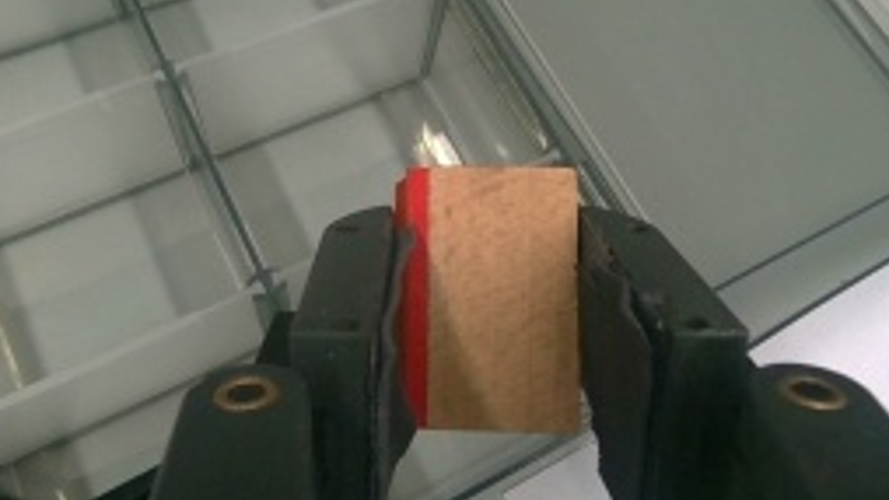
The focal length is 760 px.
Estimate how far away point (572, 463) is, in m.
0.17
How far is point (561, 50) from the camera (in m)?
0.20
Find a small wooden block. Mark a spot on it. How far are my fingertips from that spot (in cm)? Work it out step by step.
Where the fingertips would meet: pixel (482, 264), depth ≈ 11.2 cm
Small wooden block: pixel (491, 215), depth ≈ 8.5 cm
Forward = object depth - fingertip depth = 8.5 - 11.2 = -2.7 cm
Right of the fingertips ≈ -0.1 cm
Down from the fingertips ≈ -0.7 cm
Distance = sqrt(forward^2 + right^2 + down^2) = sqrt((-2.7)^2 + (-0.1)^2 + (-0.7)^2) = 2.8 cm
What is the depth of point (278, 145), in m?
0.19
